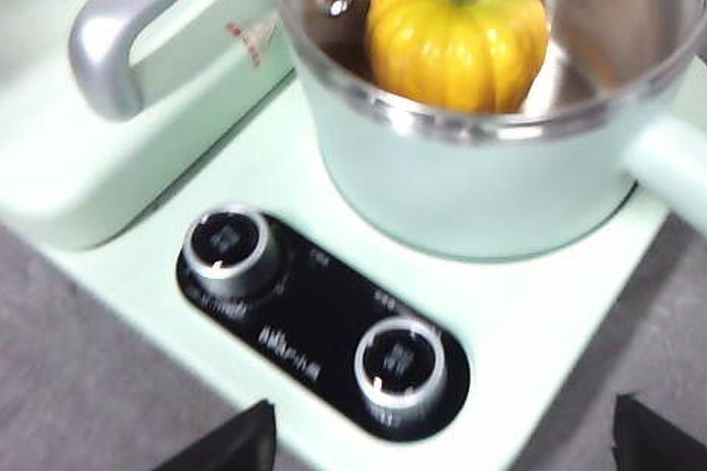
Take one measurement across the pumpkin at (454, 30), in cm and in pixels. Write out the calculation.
Physical span: about 7.8 cm
Opposite edges: (368, 12), (547, 50)
Apparent span = sqrt((547 - 368)^2 + (50 - 12)^2) = 183 px
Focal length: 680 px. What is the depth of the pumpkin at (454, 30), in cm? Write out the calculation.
Distance from the camera = focal length * physical span / apparent span = 680 * 7.8 / 183 = 29.0 cm
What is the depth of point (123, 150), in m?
0.28
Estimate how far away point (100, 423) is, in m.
0.31
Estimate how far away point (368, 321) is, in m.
0.27
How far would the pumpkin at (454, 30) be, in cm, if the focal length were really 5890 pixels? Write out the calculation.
Distance from the camera = focal length * physical span / apparent span = 5890 * 7.8 / 183 = 251.0 cm
